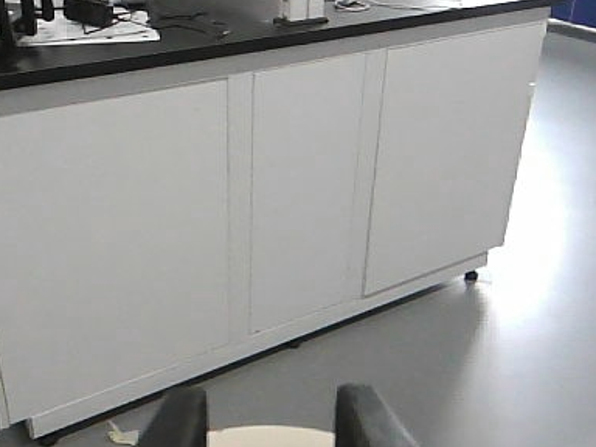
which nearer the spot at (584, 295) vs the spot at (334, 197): spot at (334, 197)
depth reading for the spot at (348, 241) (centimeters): 180
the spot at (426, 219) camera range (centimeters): 193
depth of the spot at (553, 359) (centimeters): 186
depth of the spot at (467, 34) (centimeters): 176
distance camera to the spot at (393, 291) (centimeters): 197
